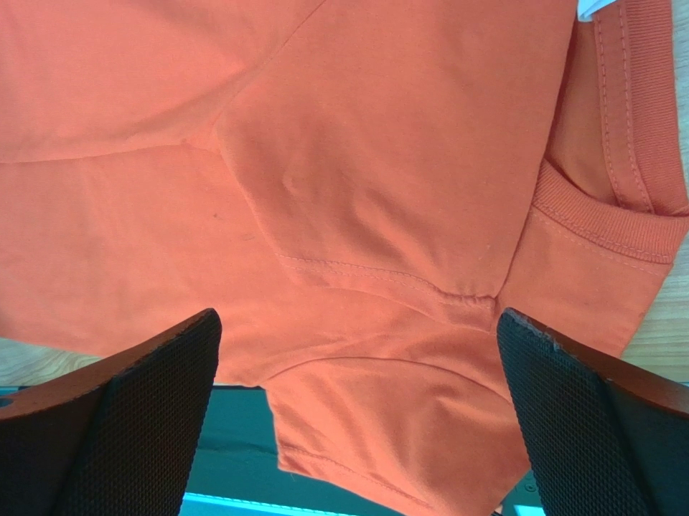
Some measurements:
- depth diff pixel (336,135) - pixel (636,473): 6.3 inches
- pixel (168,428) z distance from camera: 4.3 inches
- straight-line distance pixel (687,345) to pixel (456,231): 4.7 inches
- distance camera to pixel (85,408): 3.0 inches
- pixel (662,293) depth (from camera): 7.9 inches
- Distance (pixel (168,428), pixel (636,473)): 3.7 inches
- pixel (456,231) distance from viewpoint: 9.0 inches
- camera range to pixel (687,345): 8.1 inches
